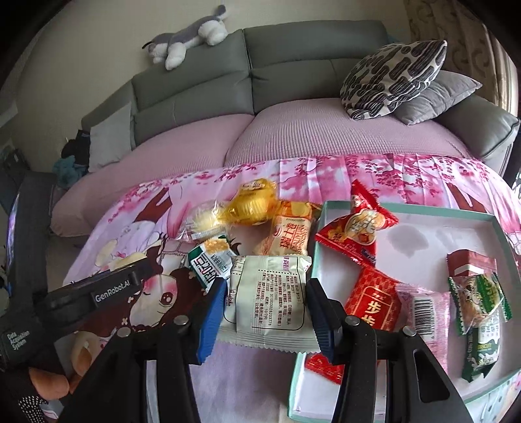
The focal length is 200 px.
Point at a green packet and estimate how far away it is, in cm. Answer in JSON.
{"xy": [208, 260], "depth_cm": 21.9}
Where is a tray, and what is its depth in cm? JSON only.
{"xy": [413, 250], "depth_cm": 18.7}
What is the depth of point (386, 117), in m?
0.424
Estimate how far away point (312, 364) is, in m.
0.140
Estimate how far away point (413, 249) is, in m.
0.189
